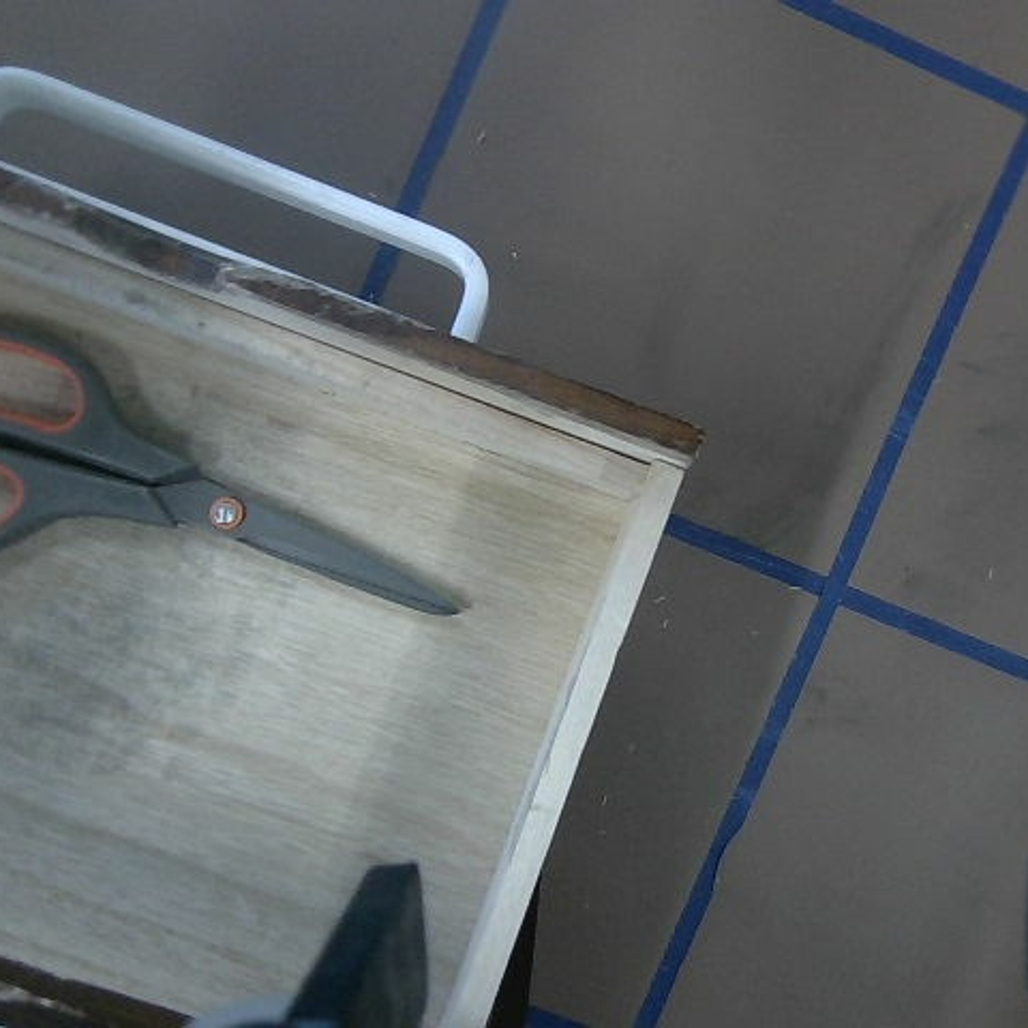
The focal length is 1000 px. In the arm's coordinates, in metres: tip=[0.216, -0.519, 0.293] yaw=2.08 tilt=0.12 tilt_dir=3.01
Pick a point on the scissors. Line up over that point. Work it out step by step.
Scissors: pixel (48, 459)
Spot straight below the gripper: (632, 639)
Offset right in the picture ≈ -0.191 m
Offset up in the picture ≈ 0.079 m
Picture right, in the arm's axes = (cos(yaw), sin(yaw)) = (cos(2.08), sin(2.08)) = (-0.487, 0.873)
Picture up, in the arm's axes = (-sin(yaw), cos(yaw)) = (-0.873, -0.487)
Move = offset right · picture right + offset up · picture up = -0.191 · (-0.487, 0.873) + 0.079 · (-0.873, -0.487) = (0.024, -0.205) m
Target = tip + move = (0.216, -0.519) + (0.024, -0.205) = (0.240, -0.724) m
Length of the move = √(0.024² + (-0.205)²) = 0.206 m
Already lined up (within 0.02 m)? 0.206 ≥ 0.02, so no
